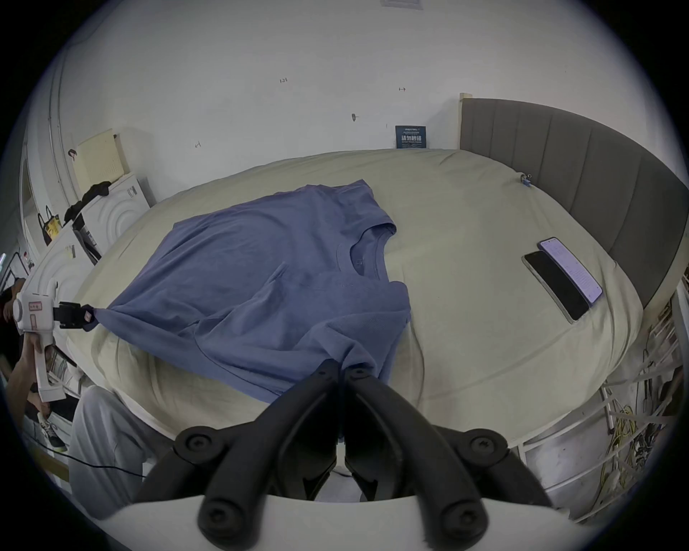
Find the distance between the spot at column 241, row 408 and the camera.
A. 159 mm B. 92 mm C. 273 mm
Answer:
A. 159 mm
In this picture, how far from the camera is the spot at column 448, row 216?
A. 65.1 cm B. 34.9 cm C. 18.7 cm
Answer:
B. 34.9 cm
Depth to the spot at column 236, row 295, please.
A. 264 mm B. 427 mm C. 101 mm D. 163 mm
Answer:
A. 264 mm
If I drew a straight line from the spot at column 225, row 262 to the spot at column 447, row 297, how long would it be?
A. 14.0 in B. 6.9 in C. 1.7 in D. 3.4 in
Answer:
A. 14.0 in
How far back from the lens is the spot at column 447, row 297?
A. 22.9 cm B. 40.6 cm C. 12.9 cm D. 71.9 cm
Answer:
A. 22.9 cm
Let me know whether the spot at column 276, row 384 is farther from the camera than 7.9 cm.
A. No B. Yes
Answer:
B. Yes
